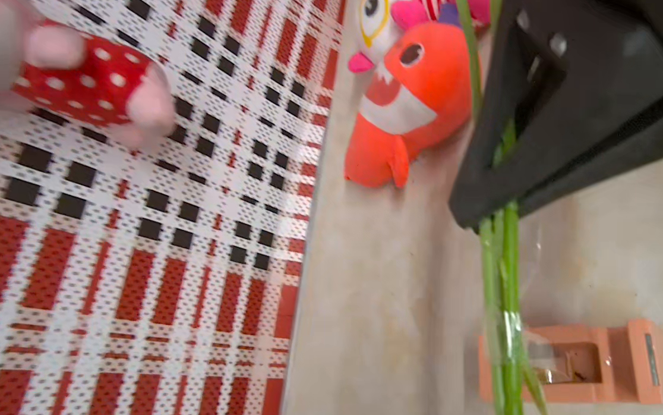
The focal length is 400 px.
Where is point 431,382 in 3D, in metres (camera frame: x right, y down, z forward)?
(0.090, 0.149, 0.346)

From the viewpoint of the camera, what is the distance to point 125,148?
0.49 meters

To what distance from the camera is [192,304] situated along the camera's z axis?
1.655 ft

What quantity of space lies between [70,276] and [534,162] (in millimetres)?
445

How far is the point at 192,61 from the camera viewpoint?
0.56m

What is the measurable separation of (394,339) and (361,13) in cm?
33.6

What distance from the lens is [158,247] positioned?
493mm

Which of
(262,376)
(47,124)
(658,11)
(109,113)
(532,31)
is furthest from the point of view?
(262,376)

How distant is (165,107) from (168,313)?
211mm

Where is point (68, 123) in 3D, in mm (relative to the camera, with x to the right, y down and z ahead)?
(-238, -72, 461)

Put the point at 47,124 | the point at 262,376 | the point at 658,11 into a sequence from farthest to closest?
the point at 262,376 → the point at 47,124 → the point at 658,11

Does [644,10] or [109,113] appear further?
[109,113]

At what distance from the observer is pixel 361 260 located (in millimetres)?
470

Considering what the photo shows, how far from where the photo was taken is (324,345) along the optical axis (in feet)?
1.56

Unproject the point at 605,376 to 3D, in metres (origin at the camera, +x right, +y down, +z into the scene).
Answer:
(0.164, 0.096, 0.206)

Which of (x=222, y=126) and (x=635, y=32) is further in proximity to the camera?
(x=222, y=126)

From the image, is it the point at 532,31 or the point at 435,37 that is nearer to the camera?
the point at 532,31

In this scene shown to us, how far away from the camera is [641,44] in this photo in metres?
0.08

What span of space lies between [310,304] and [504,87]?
43.2 centimetres

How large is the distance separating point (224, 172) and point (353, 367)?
0.28 meters

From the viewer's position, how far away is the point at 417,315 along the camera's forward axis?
381mm

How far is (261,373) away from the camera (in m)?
0.54

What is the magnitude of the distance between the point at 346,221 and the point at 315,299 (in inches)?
3.89
